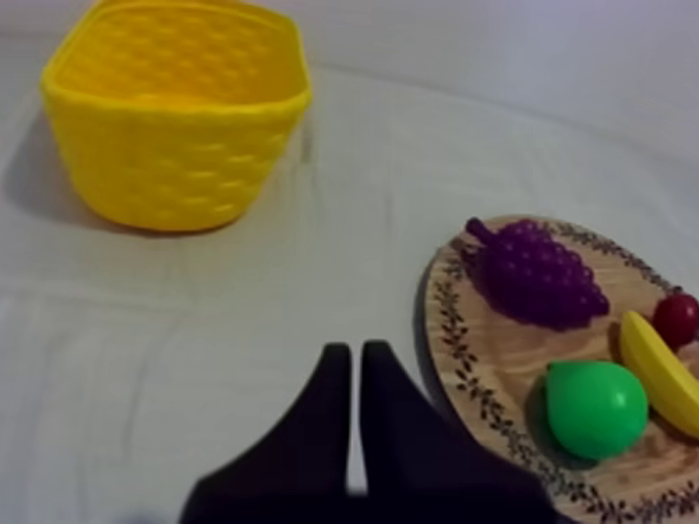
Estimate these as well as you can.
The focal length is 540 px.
Depth to the spot at pixel column 0, row 176, please. Measure in mm.
400 millimetres
Depth reading at the board at pixel column 466, row 356 (mm)?
379 millimetres
Estimate how far the board at pixel column 466, row 356 lies from the pear at pixel column 595, row 407 in the physical scene. Measure in mm.
102 millimetres
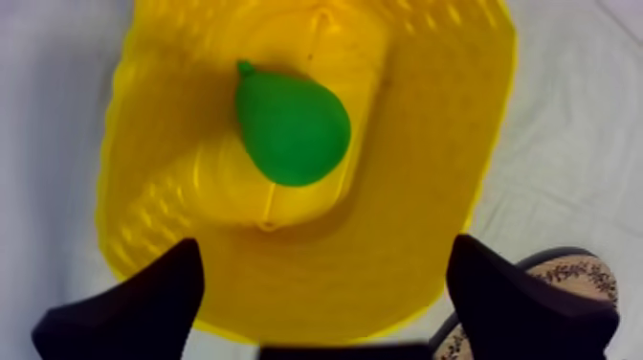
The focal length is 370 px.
Depth to the green pear at pixel column 290, row 125, please. Measure in mm.
205 millimetres
Depth reading at the spot at pixel column 518, row 227 (mm)?
326 millimetres
Estimate how far the spot at pixel column 558, row 227 lies from the spot at pixel column 607, row 207 in the physical scene. Measure in mm.
89 millimetres
